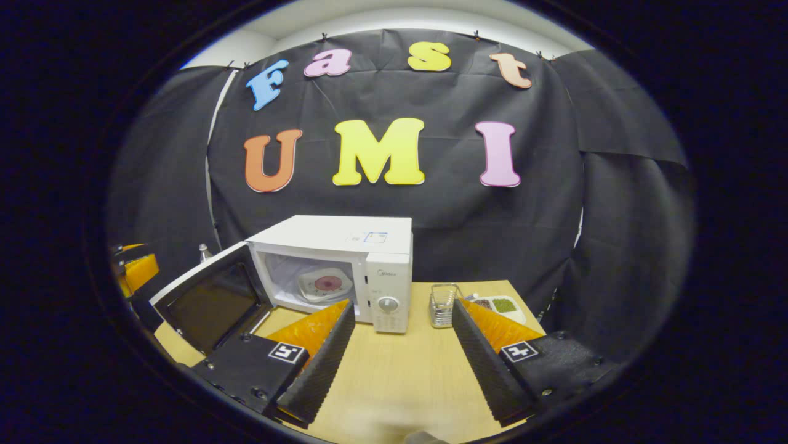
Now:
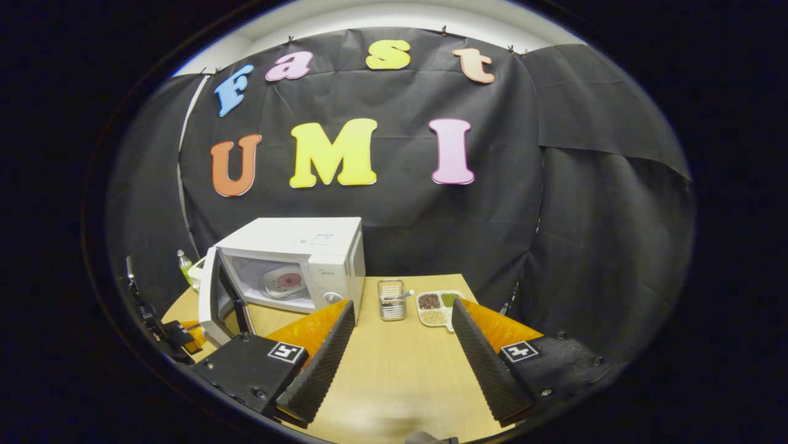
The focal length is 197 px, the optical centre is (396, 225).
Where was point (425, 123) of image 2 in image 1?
[471, 125]
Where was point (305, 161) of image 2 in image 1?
[350, 158]
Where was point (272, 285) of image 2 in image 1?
[308, 288]
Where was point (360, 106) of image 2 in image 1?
[405, 106]
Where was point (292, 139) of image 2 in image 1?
[335, 135]
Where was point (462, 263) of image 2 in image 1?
[507, 268]
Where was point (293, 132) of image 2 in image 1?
[336, 128]
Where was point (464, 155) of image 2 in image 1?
[510, 158]
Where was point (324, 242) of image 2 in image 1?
[379, 240]
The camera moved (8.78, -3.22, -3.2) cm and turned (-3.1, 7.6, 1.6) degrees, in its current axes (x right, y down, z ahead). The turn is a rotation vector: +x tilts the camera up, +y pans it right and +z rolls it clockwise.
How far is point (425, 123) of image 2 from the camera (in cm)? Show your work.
Same point in image 1: (471, 125)
Lens distortion: too large to triangulate
Depth ≈ 70.6 cm
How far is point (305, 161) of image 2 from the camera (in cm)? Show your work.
Same point in image 1: (350, 158)
Lens distortion: too large to triangulate
Depth ≈ 69.9 cm
